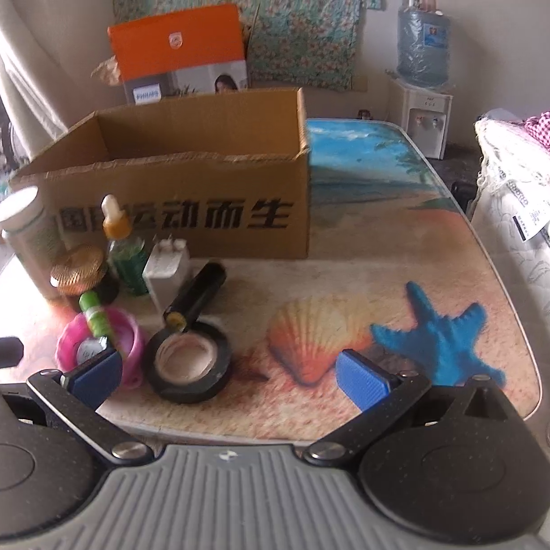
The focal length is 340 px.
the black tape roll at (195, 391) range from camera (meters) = 0.23
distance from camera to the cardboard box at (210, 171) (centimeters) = 26
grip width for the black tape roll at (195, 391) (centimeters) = 7
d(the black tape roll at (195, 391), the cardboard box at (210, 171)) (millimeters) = 170
